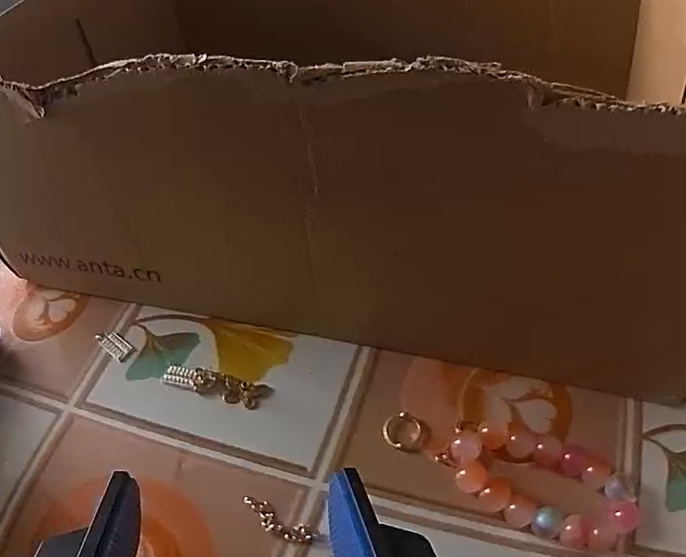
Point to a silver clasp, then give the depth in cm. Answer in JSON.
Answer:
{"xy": [118, 347], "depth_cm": 19.3}

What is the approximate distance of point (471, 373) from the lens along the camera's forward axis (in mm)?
178

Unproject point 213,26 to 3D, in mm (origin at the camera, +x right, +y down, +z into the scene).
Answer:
(-76, -165, 333)

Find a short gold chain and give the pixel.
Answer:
[276, 527]

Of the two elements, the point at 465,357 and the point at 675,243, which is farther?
the point at 465,357

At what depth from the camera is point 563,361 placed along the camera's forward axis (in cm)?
16.5

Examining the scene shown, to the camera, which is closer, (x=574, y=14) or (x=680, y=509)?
(x=680, y=509)

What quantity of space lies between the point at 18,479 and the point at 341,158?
5.68 inches

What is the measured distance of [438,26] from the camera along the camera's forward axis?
0.318m

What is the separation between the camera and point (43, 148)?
14.9cm

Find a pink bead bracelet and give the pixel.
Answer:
(539, 481)

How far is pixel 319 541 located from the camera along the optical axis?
142 mm

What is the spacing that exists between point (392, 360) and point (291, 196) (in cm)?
6.8

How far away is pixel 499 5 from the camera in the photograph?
299 mm

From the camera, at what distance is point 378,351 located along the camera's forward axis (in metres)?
0.185

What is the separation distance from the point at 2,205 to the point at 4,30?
2.89 inches

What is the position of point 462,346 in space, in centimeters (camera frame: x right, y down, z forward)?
(3.7, 2.0, 17.3)

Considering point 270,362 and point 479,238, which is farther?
point 270,362

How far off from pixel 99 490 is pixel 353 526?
10.0 centimetres

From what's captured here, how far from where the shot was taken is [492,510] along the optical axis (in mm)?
146
